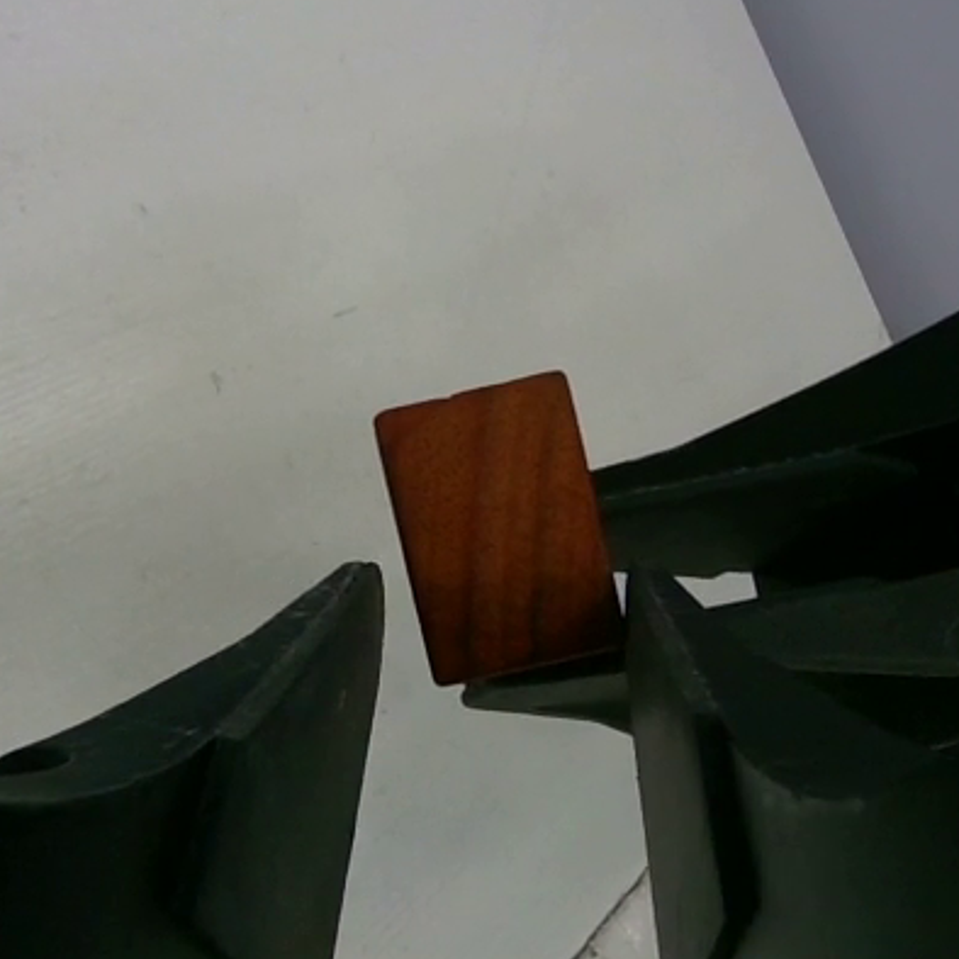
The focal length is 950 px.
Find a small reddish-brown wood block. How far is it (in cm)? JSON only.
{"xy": [488, 466], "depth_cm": 15.1}
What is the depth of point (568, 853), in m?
0.393
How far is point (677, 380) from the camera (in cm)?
52.7
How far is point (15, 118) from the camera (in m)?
0.323
